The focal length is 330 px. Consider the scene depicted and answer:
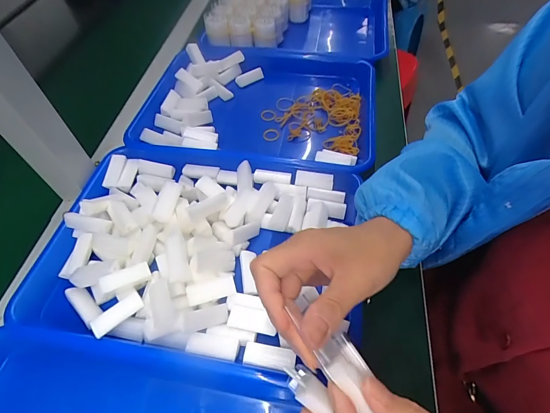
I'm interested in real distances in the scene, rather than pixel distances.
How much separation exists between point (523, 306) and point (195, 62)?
20.46 inches

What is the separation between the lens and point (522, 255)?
0.22 meters

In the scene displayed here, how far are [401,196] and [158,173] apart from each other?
29.9 cm

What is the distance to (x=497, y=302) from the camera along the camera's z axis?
0.788 ft

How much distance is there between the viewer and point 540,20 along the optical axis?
0.912 ft

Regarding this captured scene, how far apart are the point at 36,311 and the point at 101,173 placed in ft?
0.55

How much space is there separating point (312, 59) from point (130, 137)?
0.32 meters

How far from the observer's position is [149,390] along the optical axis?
29.5cm

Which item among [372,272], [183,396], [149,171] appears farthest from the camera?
[149,171]

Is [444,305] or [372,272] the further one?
[444,305]

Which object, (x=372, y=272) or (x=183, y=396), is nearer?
(x=372, y=272)

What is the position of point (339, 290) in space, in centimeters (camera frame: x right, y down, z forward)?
(4.3, 5.6, 22.2)

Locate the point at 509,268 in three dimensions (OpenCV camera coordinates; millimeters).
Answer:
(165, 44, 232)

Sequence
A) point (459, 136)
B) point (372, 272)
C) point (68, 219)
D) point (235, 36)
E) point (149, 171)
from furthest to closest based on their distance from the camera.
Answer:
point (235, 36), point (149, 171), point (68, 219), point (459, 136), point (372, 272)

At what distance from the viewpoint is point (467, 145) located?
0.32 metres

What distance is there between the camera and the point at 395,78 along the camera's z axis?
2.077ft

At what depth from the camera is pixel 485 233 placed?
0.843 feet

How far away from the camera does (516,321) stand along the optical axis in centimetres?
21.9

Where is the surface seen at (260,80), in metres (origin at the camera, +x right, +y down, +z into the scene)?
(-0.025, -0.214, 0.563)

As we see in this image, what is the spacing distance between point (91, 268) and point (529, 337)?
1.207 feet

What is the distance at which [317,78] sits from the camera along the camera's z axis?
0.56m

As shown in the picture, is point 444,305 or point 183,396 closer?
point 183,396

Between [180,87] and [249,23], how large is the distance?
0.17m
